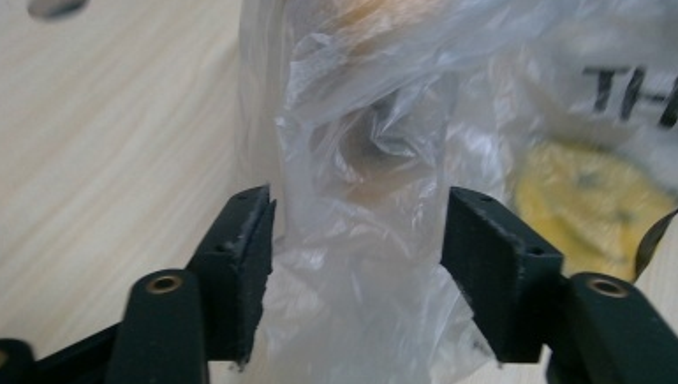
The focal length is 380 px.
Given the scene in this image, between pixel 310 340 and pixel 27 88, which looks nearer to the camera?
pixel 310 340

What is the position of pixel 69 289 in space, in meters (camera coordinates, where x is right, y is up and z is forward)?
(-0.141, -0.051, 0.194)

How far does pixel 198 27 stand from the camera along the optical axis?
0.957 ft

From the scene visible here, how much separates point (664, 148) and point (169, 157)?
27.7 cm

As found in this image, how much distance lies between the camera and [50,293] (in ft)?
0.633

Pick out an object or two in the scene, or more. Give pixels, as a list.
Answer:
- bag [367,131]

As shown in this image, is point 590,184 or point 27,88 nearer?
point 590,184

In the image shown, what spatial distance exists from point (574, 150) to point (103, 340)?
0.239 meters

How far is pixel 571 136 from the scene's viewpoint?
0.220 meters

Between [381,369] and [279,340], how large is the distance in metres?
0.050

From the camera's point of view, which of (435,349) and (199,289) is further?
(435,349)

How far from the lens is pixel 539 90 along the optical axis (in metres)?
0.219

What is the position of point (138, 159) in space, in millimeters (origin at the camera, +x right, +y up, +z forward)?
(-125, 20, 233)

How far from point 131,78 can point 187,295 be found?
0.256 m

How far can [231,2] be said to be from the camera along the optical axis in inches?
12.08

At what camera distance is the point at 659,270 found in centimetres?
20.9

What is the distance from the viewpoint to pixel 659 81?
0.206 metres

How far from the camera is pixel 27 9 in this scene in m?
0.302
